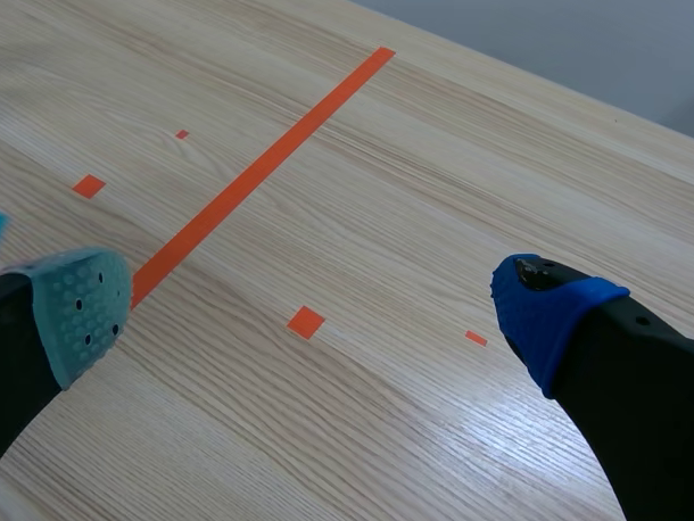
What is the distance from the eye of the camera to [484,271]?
1.145 feet

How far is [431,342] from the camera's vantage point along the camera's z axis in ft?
1.032

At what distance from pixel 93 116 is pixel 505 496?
0.450 metres

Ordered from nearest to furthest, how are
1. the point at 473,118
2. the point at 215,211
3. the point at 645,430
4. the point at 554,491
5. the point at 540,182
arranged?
the point at 645,430 → the point at 554,491 → the point at 215,211 → the point at 540,182 → the point at 473,118

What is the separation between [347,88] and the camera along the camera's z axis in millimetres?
452

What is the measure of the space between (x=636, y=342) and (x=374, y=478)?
0.754 feet

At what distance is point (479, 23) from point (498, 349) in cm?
88.8

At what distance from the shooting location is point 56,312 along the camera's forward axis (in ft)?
0.287

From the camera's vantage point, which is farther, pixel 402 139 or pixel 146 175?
pixel 402 139

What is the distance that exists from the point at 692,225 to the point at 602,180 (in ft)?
0.281

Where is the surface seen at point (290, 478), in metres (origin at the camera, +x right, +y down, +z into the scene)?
(-0.033, 0.129, 0.263)

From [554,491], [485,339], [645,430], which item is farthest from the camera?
[485,339]

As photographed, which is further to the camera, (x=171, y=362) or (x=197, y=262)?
(x=197, y=262)

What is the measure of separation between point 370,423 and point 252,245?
15.8cm

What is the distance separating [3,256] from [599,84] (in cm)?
113.1

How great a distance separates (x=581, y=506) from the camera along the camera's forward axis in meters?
0.266

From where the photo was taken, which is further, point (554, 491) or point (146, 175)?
point (146, 175)

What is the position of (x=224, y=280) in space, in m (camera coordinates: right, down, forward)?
(-0.090, 0.015, 0.328)

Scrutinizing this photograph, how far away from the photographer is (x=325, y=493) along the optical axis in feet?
0.855

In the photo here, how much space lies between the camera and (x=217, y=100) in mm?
428

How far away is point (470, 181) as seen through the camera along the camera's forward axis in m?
0.398

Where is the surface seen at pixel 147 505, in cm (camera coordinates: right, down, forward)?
(-11.2, 13.8, 25.0)

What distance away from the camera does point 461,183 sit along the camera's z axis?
1.299 feet
